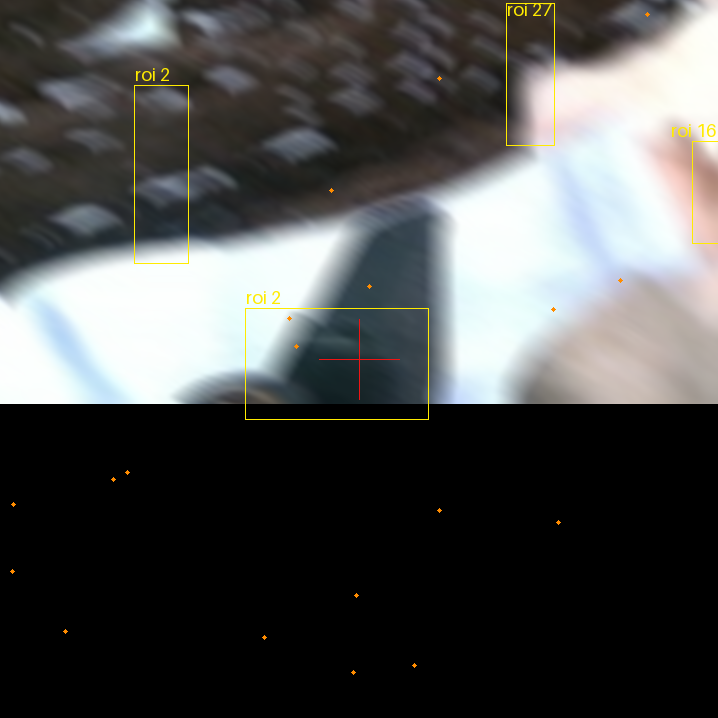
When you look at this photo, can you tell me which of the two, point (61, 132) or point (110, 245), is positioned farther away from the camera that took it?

point (110, 245)

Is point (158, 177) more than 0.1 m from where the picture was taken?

yes

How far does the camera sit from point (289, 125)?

approximately 0.195 m

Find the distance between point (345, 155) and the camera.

approximately 0.206 m

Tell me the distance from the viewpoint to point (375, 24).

approximately 0.177 m

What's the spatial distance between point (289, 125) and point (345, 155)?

approximately 0.018 m

